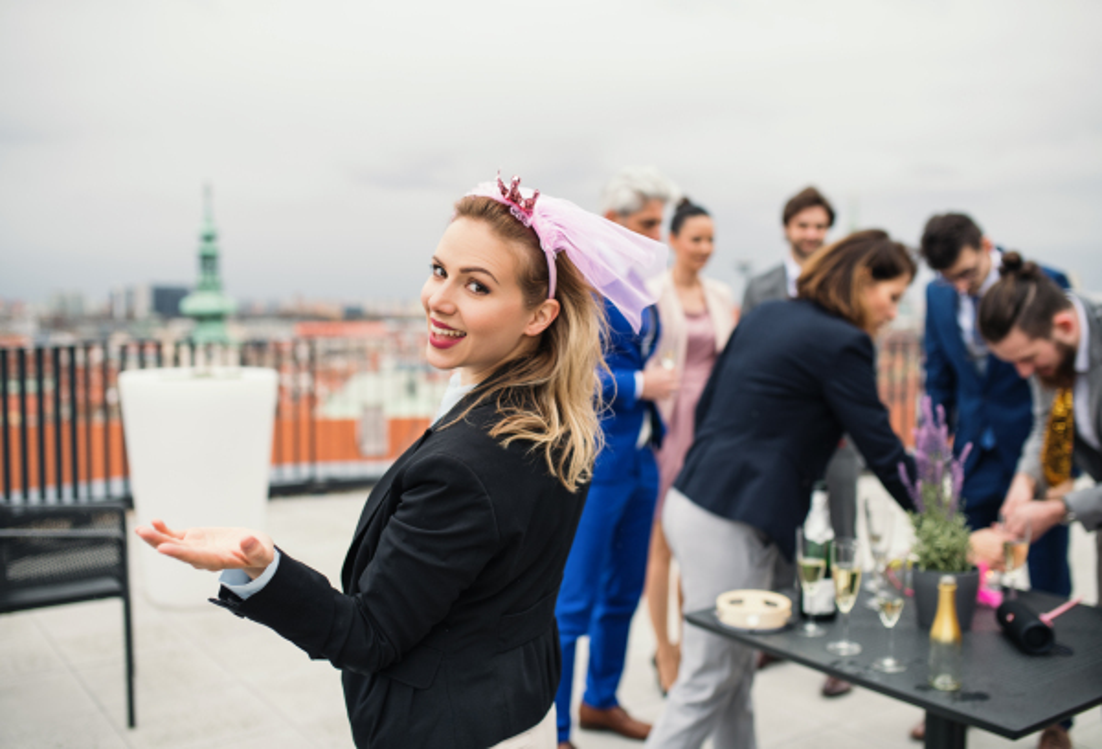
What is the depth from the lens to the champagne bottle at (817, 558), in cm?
185.2
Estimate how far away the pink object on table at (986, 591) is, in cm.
210.7
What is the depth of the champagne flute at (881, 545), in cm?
207.8
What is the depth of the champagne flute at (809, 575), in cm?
181.1
